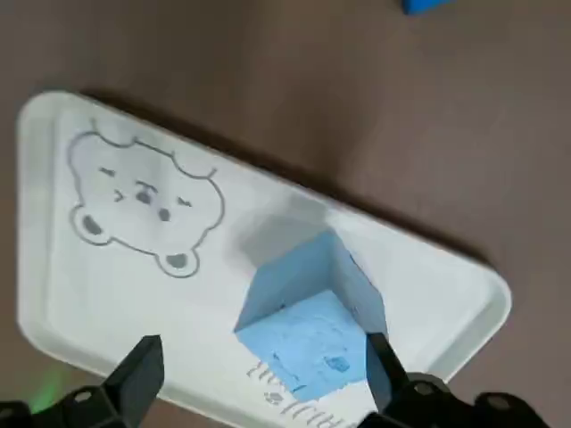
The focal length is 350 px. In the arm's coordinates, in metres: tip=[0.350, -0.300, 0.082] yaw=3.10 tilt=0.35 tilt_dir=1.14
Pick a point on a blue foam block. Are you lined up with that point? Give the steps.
Blue foam block: pixel (312, 343)
Where the gripper would land: (272, 319)
Error right in the picture ~ 0.020 m
Error up in the picture ~ -0.010 m
Picture right, in the arm's axes = (cos(yaw), sin(yaw)) = (cos(3.10), sin(3.10)) = (-0.999, 0.042)
Picture up, in the arm's axes = (-sin(yaw), cos(yaw)) = (-0.042, -0.999)
Move = error right * picture right + error up * picture up = 0.020 * (-0.999, 0.042) + (-0.010) * (-0.042, -0.999) = (-0.020, 0.011) m
Goal = tip + move = (0.350, -0.300) + (-0.020, 0.011) = (0.330, -0.289) m
Length of the move = sqrt((-0.020)**2 + 0.011**2) = 0.023 m
Lined up (within 0.02 m)? 0.023 >= 0.02, so no
